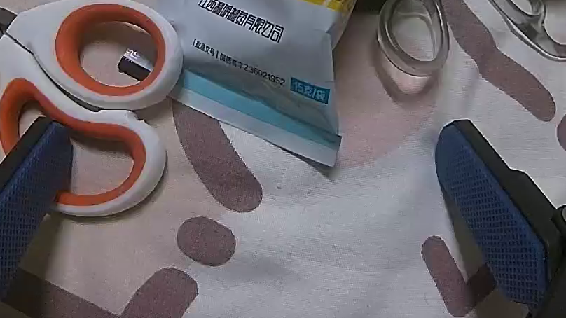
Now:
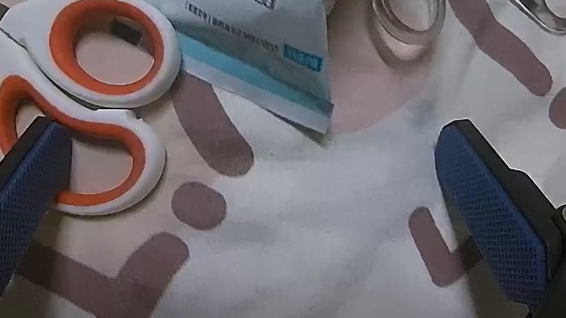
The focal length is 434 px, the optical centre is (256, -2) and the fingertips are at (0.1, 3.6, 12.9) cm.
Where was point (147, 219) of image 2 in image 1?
[151, 252]
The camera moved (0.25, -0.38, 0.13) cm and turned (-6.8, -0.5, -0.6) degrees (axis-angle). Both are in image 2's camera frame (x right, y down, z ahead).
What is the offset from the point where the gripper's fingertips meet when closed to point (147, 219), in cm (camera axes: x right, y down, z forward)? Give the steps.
In image 1: (151, 252)
Lens distortion: too large to triangulate
Depth ≈ 9.1 cm
Right of the camera ≈ -2.6 cm
Down from the camera ≈ 5.2 cm
Offset = (right, down, depth) − fingertips = (-2.6, 5.2, 9.1) − (0.1, 3.6, 12.9) = (-2.7, 1.6, -3.8) cm
Would the fingertips close on that exact spot? maybe
